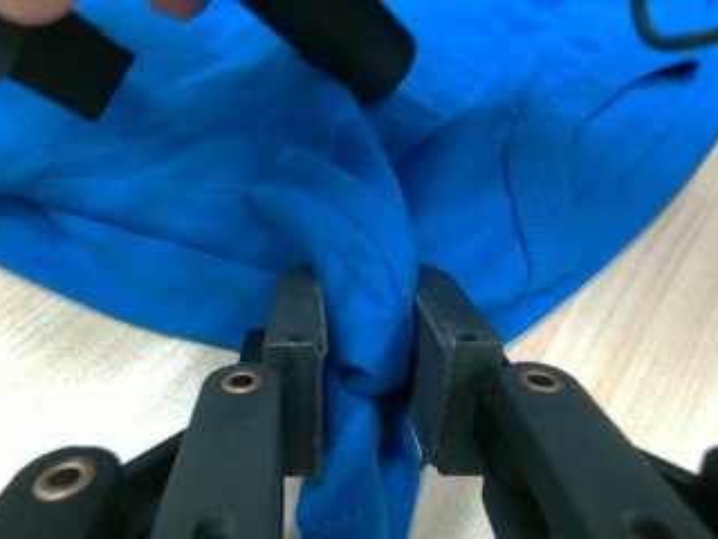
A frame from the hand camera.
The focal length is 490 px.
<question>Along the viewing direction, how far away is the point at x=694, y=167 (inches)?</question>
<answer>about 6.1 inches</answer>
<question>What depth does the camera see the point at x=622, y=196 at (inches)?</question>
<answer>about 5.6 inches</answer>
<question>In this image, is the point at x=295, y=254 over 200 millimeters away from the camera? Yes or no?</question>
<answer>no</answer>
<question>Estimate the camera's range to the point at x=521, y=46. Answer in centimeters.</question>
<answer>about 17.9 centimeters</answer>
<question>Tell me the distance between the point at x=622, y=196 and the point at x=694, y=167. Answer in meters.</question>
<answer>about 0.034 meters</answer>
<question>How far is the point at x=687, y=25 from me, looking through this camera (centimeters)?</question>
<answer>about 19.9 centimeters</answer>
